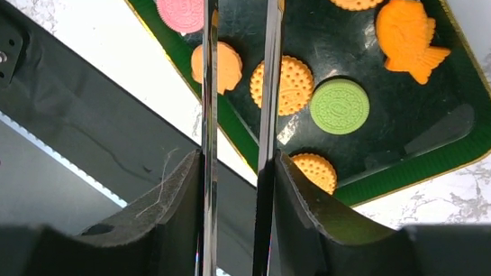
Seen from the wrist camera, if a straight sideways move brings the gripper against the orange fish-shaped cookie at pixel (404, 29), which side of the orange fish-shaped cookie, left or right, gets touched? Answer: left
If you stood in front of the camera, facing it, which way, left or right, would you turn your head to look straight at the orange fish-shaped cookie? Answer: left
